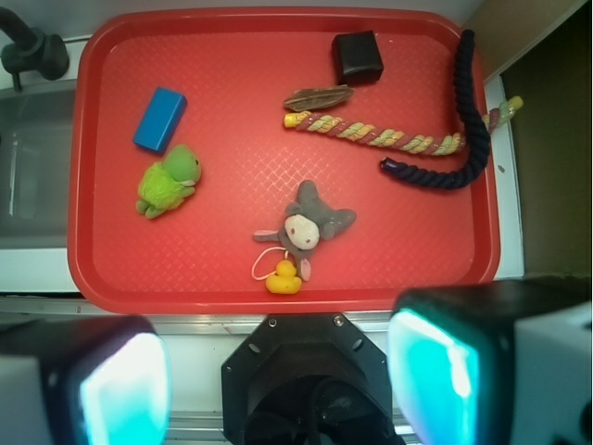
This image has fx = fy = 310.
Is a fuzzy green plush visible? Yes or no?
Yes.

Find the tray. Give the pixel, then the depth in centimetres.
(x=278, y=298), 28.5 centimeters

